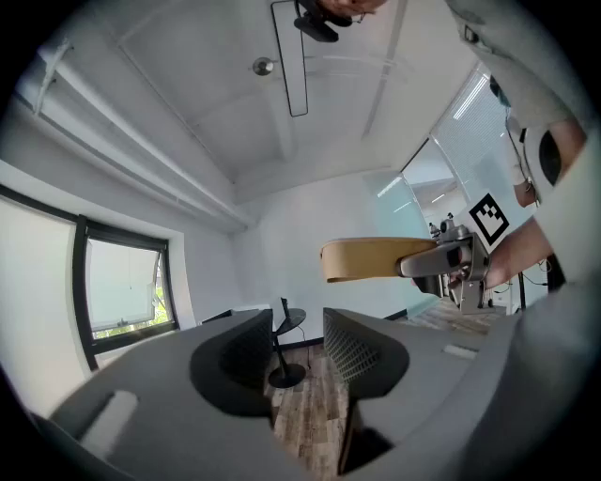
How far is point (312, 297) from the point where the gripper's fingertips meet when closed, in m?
2.01

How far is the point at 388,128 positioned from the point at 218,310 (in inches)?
155.92

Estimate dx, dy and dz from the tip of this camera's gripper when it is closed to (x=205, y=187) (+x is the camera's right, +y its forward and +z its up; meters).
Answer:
(-0.818, 0.927, 0.501)

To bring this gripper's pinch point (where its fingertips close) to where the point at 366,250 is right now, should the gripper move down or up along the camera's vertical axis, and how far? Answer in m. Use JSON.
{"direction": "up", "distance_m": 0.042}

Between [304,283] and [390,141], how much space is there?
299.2cm

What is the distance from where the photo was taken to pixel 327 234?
6.887ft

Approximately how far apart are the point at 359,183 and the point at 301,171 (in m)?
1.06

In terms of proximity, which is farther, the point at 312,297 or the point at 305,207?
the point at 305,207

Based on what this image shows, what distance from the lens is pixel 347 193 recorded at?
7.214 feet

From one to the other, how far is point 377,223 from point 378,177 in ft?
2.91

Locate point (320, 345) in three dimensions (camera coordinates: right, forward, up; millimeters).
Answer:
(318, 1894, -1642)

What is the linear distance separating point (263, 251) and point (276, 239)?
282 millimetres

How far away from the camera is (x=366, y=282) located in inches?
75.29

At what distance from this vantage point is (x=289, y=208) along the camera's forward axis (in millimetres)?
2249

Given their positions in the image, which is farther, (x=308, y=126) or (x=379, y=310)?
(x=308, y=126)

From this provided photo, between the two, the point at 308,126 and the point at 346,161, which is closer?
the point at 308,126

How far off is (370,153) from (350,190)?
110.5 centimetres

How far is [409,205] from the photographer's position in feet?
6.75

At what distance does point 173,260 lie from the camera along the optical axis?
1.19 m

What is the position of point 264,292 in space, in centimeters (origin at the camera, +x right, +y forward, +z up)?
(-54.4, 204.1, -80.4)

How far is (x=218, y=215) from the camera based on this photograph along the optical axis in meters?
1.51

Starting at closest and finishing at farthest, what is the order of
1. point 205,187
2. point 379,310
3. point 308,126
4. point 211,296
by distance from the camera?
point 205,187
point 211,296
point 379,310
point 308,126

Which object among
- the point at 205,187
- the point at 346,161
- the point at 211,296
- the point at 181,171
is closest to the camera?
the point at 181,171

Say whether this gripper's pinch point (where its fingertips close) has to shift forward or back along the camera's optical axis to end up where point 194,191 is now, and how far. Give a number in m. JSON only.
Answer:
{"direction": "forward", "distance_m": 0.952}

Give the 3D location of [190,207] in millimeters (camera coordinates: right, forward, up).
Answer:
(-1137, 1232, 338)

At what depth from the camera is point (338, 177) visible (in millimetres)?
2281

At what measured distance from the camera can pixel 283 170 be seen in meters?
2.54
